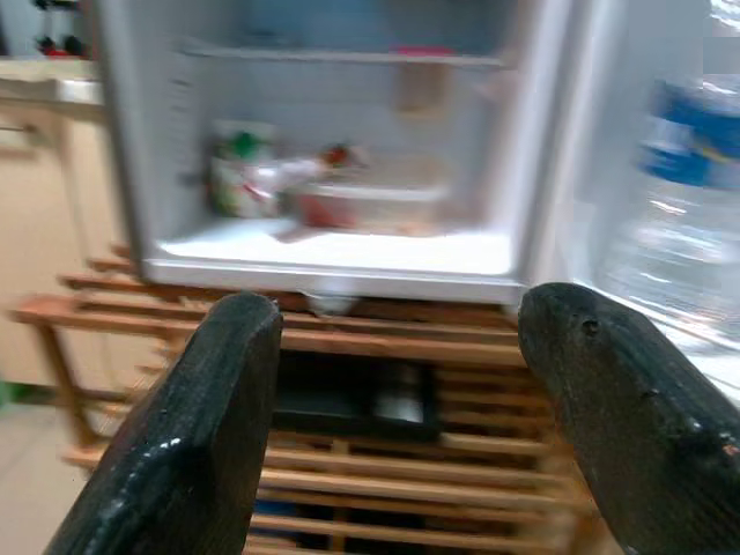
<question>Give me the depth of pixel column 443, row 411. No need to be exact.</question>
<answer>62 centimetres from the camera.</answer>
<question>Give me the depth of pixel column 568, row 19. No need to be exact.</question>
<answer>37 centimetres from the camera.</answer>
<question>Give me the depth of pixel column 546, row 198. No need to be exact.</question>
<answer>41 centimetres from the camera.</answer>
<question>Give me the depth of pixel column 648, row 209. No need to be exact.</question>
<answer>27 centimetres from the camera.</answer>
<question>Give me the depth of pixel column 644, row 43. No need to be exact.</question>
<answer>27 centimetres from the camera.</answer>
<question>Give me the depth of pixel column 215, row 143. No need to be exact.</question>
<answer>57 centimetres from the camera.</answer>
